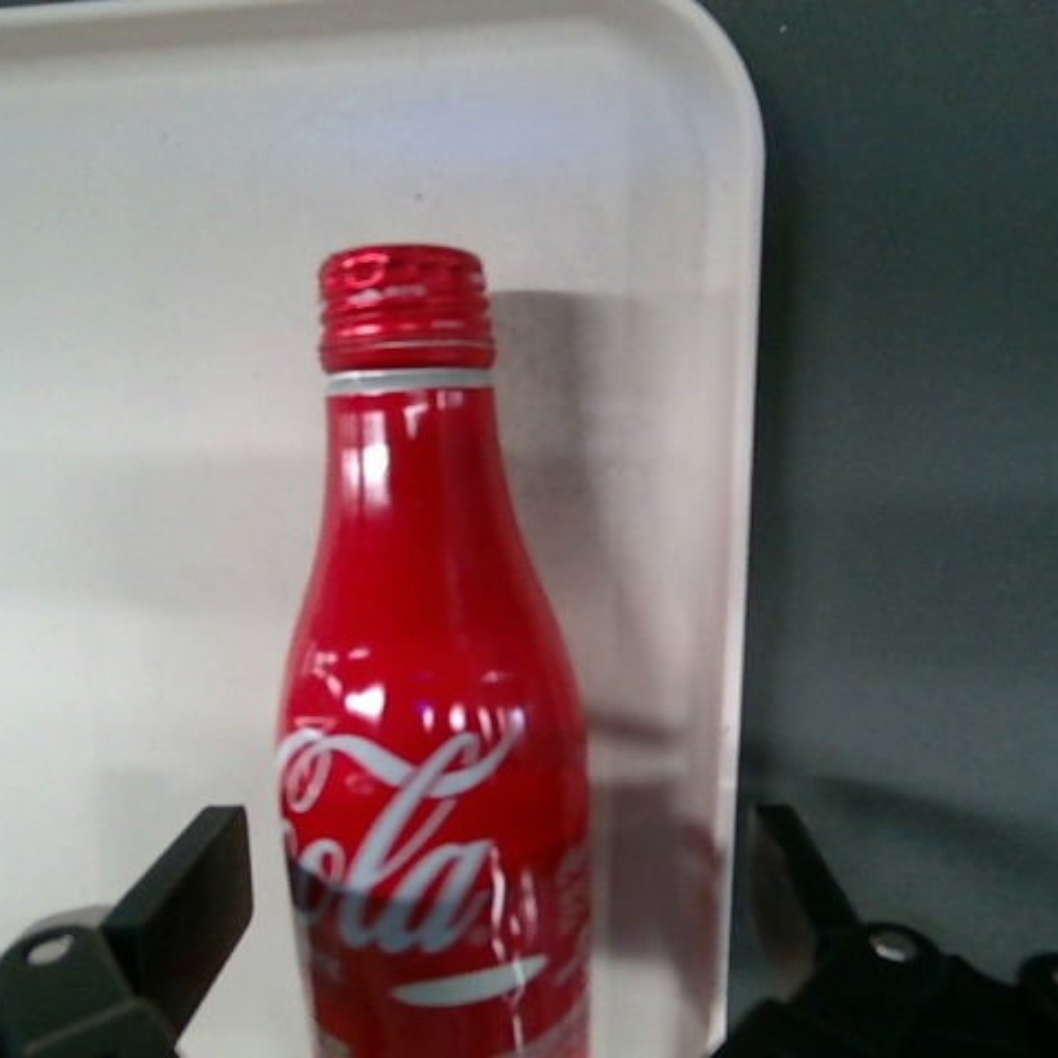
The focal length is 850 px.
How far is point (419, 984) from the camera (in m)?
0.12
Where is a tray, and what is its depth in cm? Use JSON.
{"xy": [89, 199], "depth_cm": 18.1}
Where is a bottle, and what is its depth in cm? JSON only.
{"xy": [433, 732], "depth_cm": 12.2}
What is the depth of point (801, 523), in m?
0.16
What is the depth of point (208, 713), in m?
0.19
